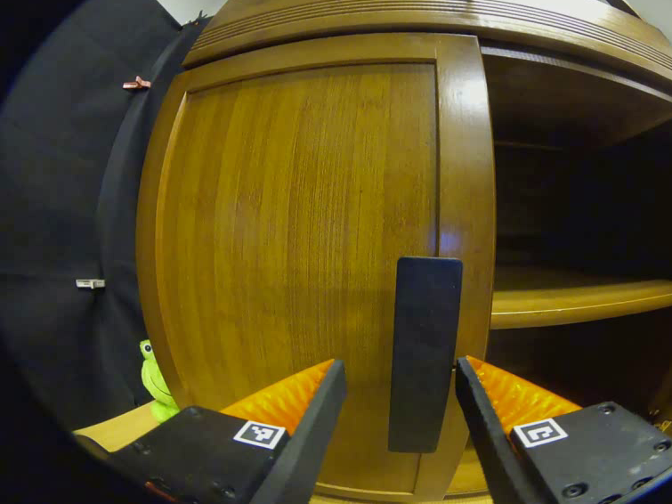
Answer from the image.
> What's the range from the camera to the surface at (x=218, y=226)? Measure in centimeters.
19.7 centimeters
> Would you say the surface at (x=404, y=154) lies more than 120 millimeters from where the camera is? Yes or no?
Yes
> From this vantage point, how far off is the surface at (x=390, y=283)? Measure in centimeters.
17.1 centimeters
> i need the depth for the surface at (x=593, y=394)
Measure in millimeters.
269 millimeters
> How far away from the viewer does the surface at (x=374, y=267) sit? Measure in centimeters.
17.3 centimeters
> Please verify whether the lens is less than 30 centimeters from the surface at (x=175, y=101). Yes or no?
Yes
